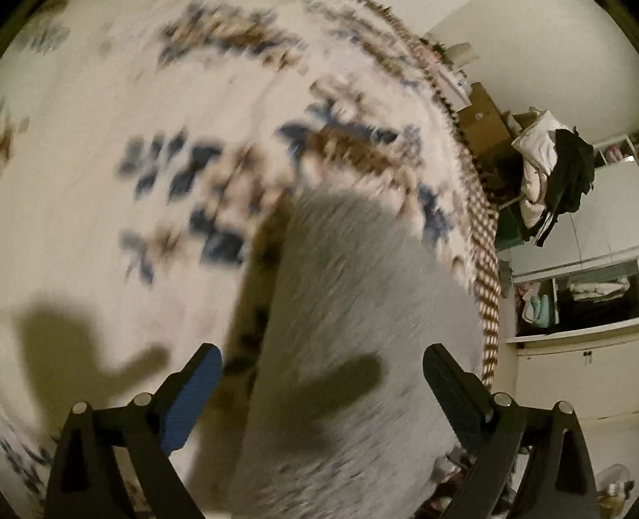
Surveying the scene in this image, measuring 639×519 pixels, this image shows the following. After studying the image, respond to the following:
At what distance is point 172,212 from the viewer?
0.16m

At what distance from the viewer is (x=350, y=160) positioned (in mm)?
285

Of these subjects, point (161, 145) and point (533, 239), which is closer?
point (161, 145)

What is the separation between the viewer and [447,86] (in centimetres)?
108.0

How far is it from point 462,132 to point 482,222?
308mm

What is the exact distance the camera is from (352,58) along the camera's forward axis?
369mm

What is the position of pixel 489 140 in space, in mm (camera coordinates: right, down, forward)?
(1149, -829, 1319)

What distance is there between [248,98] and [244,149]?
7.3 cm

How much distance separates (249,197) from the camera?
7.86 inches

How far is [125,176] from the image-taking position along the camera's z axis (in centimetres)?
14.3

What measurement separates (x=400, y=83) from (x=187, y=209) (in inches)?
20.89

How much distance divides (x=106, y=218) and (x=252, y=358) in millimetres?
150

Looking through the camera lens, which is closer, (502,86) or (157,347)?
(157,347)

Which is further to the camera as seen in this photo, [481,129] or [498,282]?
[481,129]

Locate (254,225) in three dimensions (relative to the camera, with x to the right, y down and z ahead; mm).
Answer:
(-52, -27, 198)

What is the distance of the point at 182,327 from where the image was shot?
15.0cm

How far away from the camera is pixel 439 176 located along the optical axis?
40.2cm

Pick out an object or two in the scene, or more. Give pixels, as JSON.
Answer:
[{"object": "cream bedspread", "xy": [108, 111]}, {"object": "pants", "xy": [353, 321]}]
